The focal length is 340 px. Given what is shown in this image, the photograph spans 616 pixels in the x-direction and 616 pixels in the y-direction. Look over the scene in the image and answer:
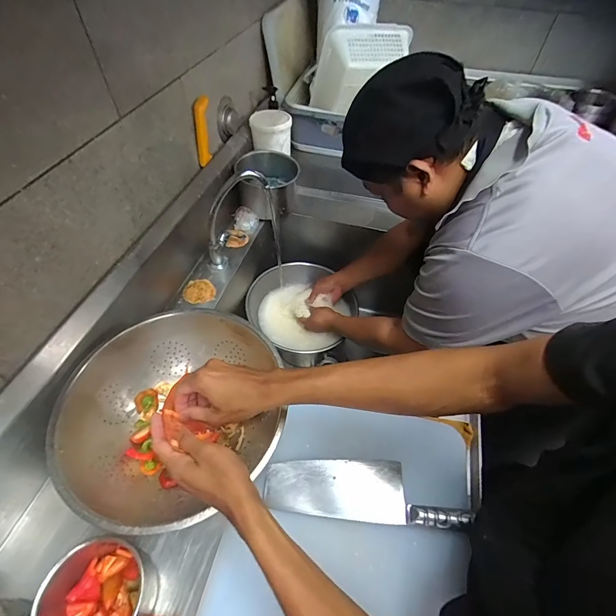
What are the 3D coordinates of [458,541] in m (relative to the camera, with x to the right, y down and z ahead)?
(0.212, 0.329, 0.479)

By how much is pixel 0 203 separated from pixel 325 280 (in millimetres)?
700

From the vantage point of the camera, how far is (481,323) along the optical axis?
0.51 meters

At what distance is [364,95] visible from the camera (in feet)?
1.61

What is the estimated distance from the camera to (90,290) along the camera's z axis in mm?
595

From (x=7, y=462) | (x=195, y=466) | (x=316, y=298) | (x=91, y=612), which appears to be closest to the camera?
(x=195, y=466)

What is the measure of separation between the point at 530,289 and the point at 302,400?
0.34 m

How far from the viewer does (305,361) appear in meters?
1.06

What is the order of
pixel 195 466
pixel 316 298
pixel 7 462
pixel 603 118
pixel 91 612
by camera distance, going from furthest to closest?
pixel 603 118 → pixel 316 298 → pixel 7 462 → pixel 91 612 → pixel 195 466

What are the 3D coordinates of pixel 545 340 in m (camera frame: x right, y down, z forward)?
(0.227, 0.031, 0.326)

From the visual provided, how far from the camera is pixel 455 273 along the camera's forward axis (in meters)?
0.48

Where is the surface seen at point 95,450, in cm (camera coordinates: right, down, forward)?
(-32.8, 22.1, 52.7)

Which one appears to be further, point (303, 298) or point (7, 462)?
point (303, 298)

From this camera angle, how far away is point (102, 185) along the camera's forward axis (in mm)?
570

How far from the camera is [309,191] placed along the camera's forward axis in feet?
3.36

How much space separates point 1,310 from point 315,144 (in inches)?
38.04

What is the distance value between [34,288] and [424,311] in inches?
23.49

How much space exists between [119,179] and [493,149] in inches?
24.12

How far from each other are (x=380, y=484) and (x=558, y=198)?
0.47 meters

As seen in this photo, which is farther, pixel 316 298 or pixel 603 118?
pixel 603 118

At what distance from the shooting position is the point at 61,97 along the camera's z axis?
0.48 metres

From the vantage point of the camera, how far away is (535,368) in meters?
0.33
